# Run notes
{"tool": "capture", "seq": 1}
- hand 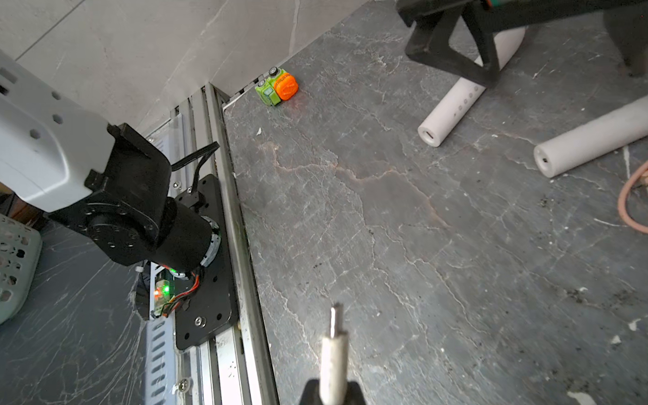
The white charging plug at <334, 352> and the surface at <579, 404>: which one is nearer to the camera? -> The white charging plug at <334, 352>.
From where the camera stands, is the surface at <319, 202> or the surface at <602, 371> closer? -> The surface at <602, 371>.
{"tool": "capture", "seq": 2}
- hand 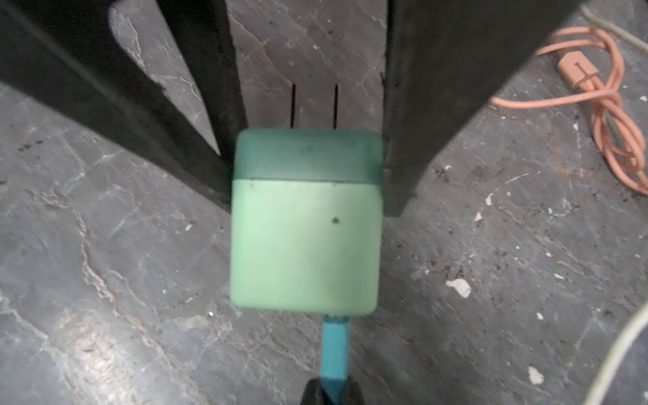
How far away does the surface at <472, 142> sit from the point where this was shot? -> 181 mm.
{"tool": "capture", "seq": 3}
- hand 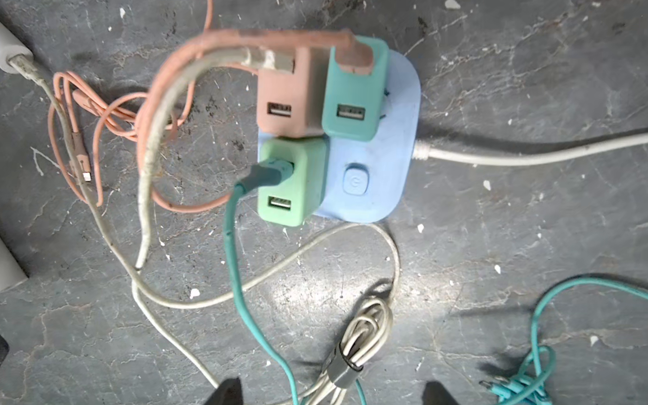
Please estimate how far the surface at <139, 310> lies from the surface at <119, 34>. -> 228 mm.
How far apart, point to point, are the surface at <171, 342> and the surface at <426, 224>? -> 259 mm.
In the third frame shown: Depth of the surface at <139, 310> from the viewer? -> 308 mm.
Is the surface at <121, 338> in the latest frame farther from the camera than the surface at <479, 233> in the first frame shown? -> Yes.
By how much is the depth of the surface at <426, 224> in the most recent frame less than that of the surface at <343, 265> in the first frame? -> 56 mm.
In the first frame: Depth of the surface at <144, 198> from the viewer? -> 263 mm.
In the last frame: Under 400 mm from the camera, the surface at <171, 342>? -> Yes.
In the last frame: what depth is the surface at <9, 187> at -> 316 mm.
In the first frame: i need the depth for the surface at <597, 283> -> 188 mm.
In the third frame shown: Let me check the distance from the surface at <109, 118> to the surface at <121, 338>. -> 211 mm.
